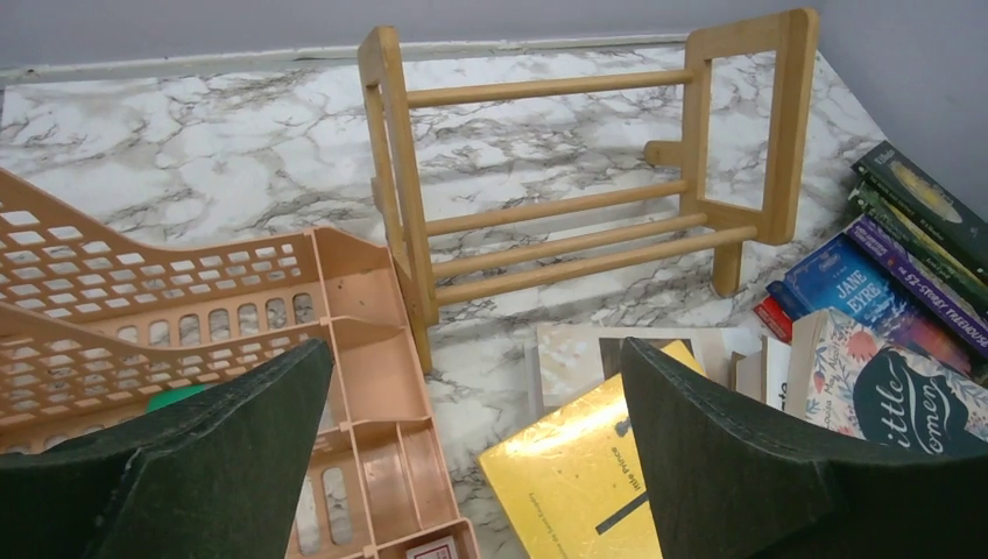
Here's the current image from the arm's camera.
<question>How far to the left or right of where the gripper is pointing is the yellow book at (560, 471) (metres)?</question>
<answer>0.055 m right</answer>
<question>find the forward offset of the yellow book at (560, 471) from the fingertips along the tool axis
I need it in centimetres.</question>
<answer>5.7 cm</answer>
